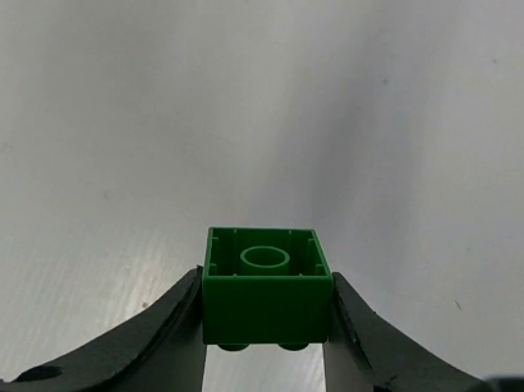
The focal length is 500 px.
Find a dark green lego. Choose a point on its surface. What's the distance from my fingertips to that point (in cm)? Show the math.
Where the fingertips would meet: at (267, 281), depth ≈ 14.9 cm
Dark green lego: at (267, 276), depth ≈ 12.7 cm
Ahead = object depth − fingertip depth = 12.7 − 14.9 = -2.2 cm
Right of the fingertips ≈ 0.1 cm
Down from the fingertips ≈ -0.4 cm
Total distance = √(ahead² + right² + down²) = √((-2.2)² + 0.1² + (-0.4)²) = 2.2 cm
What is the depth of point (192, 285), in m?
0.128
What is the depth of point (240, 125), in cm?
27.8
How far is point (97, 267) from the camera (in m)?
0.270
